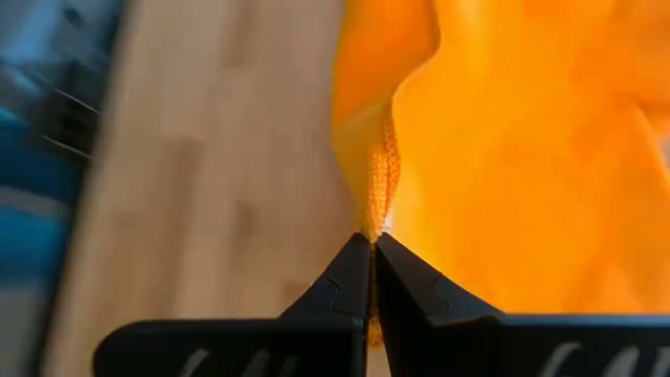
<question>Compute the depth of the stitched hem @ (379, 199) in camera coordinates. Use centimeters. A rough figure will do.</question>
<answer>Close to 11 centimeters.</answer>
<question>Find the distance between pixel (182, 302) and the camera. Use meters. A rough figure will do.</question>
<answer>Roughly 0.28 meters from the viewpoint.</answer>
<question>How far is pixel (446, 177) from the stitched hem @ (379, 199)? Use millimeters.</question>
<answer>About 138 millimeters, straight-line.</answer>
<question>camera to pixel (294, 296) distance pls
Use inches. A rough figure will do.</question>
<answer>Roughly 11 inches from the viewpoint.</answer>
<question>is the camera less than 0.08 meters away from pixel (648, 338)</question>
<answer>yep</answer>
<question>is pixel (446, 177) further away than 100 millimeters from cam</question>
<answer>yep</answer>
